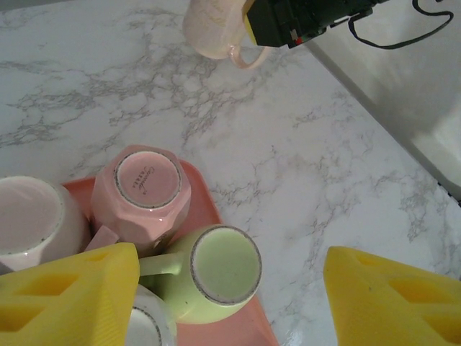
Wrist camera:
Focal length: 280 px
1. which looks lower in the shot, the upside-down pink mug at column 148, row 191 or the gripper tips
The gripper tips
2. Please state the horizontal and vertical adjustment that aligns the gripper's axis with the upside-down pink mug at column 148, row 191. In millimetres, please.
Left 60 mm and down 37 mm
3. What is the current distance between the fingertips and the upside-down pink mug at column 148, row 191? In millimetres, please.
Around 120 mm
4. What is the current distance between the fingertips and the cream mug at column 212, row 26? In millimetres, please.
Around 336 mm
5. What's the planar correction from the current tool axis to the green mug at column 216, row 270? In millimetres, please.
Left 12 mm and down 88 mm
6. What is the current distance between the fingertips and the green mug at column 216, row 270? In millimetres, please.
Around 114 mm
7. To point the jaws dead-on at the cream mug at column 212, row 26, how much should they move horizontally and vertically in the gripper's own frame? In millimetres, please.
Left 29 mm and up 58 mm
